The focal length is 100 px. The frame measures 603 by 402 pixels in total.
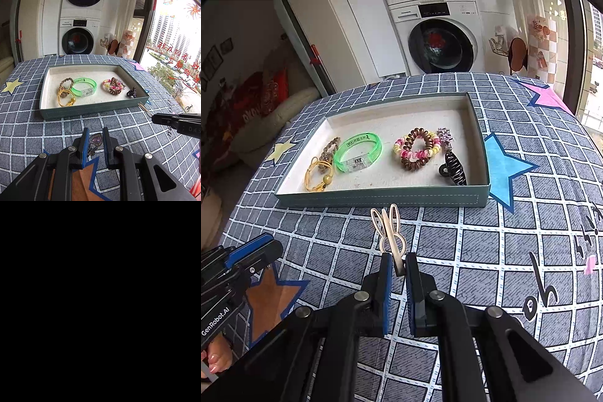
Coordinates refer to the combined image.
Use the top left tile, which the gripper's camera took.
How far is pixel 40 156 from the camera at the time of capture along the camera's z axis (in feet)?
0.175

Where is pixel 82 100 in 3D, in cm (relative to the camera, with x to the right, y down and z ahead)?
(-4.8, 0.0, 24.6)

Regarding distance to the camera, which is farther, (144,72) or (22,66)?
(144,72)

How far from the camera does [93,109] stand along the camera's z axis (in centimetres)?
21.3

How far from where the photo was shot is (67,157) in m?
0.058

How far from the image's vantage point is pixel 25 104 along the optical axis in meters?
0.204

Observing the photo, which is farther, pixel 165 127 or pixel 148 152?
pixel 165 127

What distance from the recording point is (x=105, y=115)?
0.740ft

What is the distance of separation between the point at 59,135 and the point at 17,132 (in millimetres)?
108

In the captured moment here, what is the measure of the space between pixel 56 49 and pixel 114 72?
1294 millimetres

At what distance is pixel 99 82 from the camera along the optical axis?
31.7 cm

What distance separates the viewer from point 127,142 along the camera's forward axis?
7.20 inches

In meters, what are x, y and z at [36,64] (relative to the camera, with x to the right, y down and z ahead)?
(-0.320, -0.187, 0.381)

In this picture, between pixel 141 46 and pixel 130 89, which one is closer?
pixel 130 89

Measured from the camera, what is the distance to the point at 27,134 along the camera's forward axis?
0.151 m

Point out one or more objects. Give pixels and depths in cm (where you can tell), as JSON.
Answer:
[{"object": "washing machine", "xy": [77, 35], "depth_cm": 108.3}, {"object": "teal tray", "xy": [91, 110], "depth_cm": 21.4}, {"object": "purple heart brooch", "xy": [96, 140]}, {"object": "green bangle", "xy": [83, 89]}, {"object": "hair clip", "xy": [144, 108]}]

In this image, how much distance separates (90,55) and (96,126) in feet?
1.494

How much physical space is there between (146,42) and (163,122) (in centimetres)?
133.4
